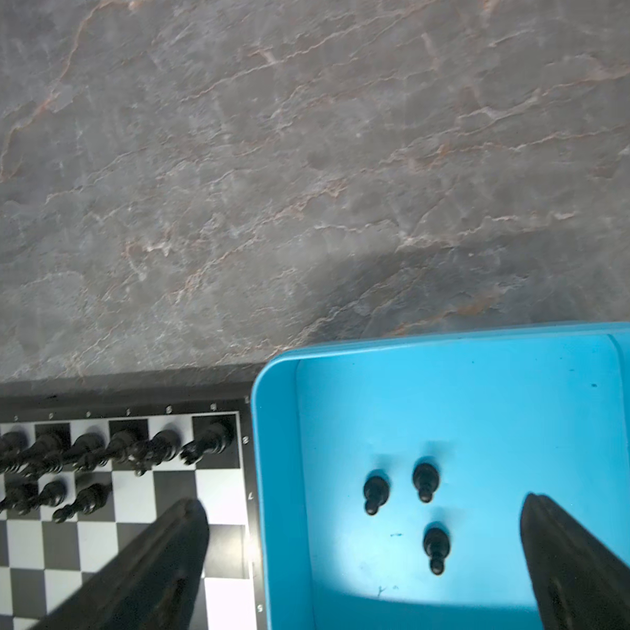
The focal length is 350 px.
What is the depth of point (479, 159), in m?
0.20
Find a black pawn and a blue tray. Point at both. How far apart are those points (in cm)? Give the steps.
Black pawn: at (423, 475), depth ≈ 19.9 cm
Blue tray: at (553, 410), depth ≈ 19.2 cm
Offset across the image ≈ 7.8 cm
Depth offset = 19.9 - 19.2 = 0.7 cm
Total distance = sqrt(offset across the image^2 + depth offset^2) = sqrt(7.8^2 + 0.7^2) = 7.8 cm
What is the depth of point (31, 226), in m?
0.27
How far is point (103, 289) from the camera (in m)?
0.26
